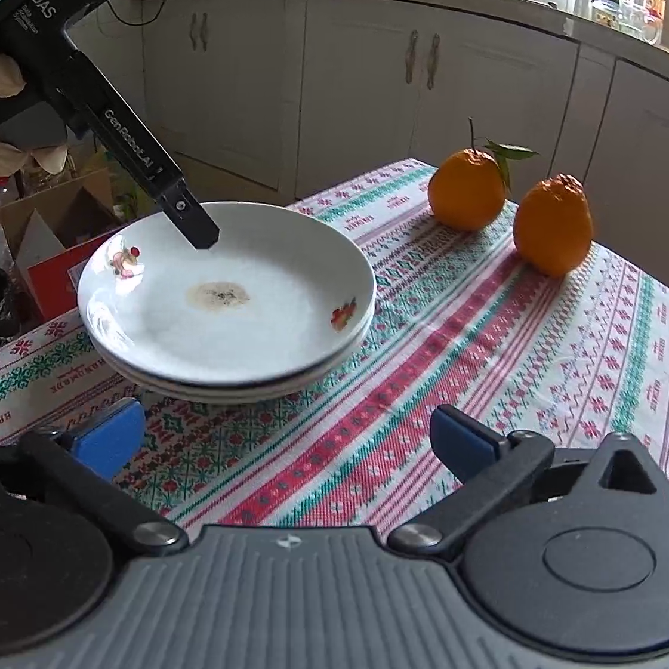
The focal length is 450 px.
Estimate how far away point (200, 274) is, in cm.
30.5
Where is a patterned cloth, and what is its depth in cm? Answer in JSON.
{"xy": [577, 357], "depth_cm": 28.6}
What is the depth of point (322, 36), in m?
1.071
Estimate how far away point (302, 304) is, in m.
0.290
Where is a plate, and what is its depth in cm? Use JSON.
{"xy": [262, 306], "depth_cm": 28.6}
